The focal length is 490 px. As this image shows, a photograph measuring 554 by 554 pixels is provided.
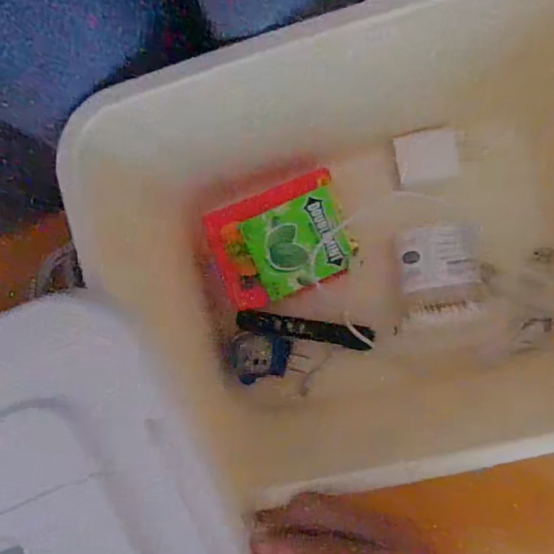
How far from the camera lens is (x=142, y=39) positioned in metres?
0.288

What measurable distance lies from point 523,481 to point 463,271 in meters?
0.327

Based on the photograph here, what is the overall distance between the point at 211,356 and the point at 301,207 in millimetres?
130

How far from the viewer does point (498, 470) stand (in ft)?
1.804

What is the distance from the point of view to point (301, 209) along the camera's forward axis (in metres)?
0.367

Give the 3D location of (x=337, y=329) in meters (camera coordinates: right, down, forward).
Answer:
(0.051, 0.044, 0.397)

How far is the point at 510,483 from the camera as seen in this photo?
539 mm

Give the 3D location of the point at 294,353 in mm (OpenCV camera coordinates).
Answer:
(16, 64, 400)

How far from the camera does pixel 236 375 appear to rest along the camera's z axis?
1.247 feet

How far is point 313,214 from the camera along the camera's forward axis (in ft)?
1.198

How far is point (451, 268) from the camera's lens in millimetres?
362

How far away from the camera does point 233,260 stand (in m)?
0.368

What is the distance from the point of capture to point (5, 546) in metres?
0.240

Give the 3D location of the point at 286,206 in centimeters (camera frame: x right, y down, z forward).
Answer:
(0.9, -5.1, 37.2)
